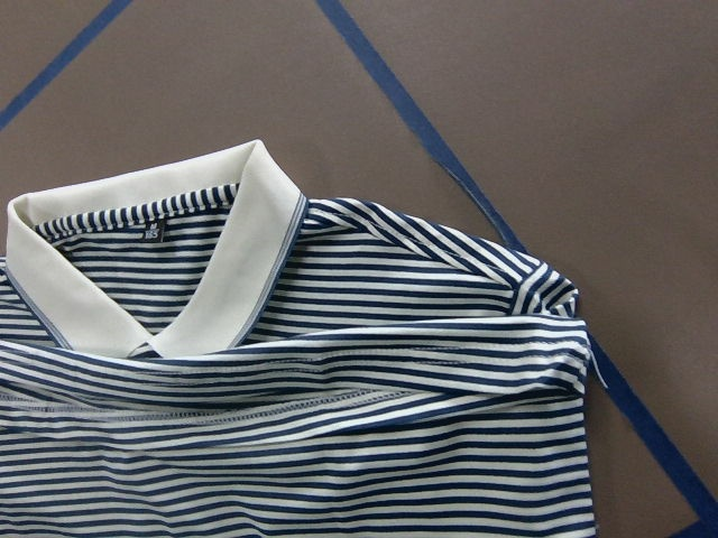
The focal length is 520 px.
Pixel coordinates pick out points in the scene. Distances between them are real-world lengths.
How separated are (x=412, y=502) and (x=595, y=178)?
0.176 meters

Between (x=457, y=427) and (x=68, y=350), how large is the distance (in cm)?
21.6

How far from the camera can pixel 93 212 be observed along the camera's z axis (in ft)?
0.975

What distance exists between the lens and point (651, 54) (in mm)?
234

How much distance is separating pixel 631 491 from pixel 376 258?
0.156 metres

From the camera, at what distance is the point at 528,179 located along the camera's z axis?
24.6 cm

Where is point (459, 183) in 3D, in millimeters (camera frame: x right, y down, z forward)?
(48, -41, 253)

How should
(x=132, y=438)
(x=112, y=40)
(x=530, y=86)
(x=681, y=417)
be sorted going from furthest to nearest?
(x=112, y=40) > (x=132, y=438) > (x=530, y=86) > (x=681, y=417)

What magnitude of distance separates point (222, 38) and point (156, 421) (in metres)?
0.215

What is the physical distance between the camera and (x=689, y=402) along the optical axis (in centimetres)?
22.5

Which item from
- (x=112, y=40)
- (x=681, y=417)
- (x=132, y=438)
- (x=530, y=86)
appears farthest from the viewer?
(x=112, y=40)

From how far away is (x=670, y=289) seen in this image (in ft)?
0.750

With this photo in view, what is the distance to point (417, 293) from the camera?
0.251 meters

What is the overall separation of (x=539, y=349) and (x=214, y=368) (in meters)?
0.153

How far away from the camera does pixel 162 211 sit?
0.289 metres

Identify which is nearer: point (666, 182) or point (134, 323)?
point (666, 182)

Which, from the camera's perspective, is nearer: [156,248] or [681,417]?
[681,417]

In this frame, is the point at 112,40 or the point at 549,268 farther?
the point at 112,40

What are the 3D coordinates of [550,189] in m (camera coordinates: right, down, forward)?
(0.089, -0.036, 0.243)

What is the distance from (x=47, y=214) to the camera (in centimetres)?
30.3

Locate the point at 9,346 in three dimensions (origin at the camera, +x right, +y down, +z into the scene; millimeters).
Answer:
(-206, 47, 304)

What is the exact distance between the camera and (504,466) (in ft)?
0.785

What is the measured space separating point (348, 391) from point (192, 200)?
13.3 cm
